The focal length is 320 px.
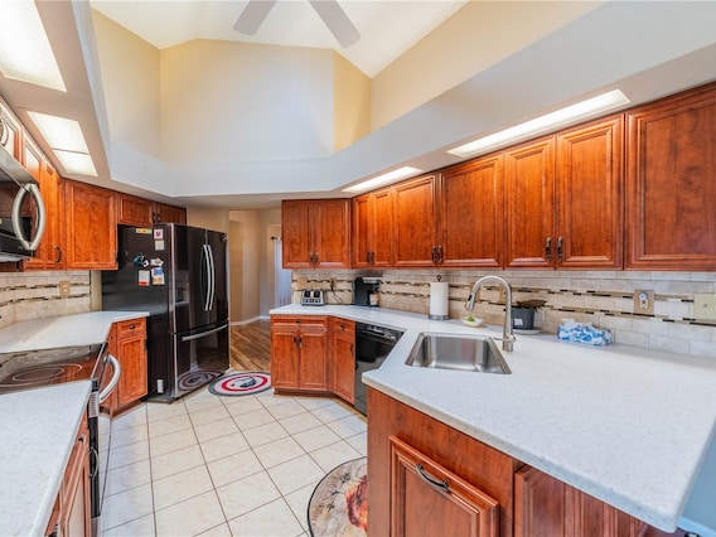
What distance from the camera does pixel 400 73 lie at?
3.41 m

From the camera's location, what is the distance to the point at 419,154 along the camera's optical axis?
2.16 m

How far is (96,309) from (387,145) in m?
3.25

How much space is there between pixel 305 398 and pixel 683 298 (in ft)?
9.68

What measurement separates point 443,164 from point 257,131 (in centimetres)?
222

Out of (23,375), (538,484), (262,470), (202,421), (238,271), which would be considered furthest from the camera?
(238,271)

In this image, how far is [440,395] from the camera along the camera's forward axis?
3.44ft

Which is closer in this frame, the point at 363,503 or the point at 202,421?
the point at 363,503

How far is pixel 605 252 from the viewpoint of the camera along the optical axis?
1.53 metres

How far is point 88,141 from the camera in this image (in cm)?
206

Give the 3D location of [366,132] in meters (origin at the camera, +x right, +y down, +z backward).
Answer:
(0.11, -1.64, -3.85)

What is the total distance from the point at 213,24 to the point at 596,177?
3.79 metres

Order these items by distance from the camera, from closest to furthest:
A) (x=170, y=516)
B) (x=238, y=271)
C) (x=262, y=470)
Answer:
(x=170, y=516), (x=262, y=470), (x=238, y=271)

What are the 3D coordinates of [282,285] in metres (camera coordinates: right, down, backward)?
(-1.73, 0.40, -7.48)

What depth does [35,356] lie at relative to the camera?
1681mm

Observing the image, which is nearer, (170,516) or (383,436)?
(383,436)

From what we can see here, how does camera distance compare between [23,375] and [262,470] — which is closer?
[23,375]

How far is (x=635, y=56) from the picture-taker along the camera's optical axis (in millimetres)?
1185

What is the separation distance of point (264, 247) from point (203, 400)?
182 inches

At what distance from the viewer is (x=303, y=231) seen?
3503 millimetres

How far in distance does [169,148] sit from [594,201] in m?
4.07

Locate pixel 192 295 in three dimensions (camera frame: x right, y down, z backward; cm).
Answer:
(-168, 28, -330)

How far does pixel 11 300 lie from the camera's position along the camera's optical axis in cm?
257
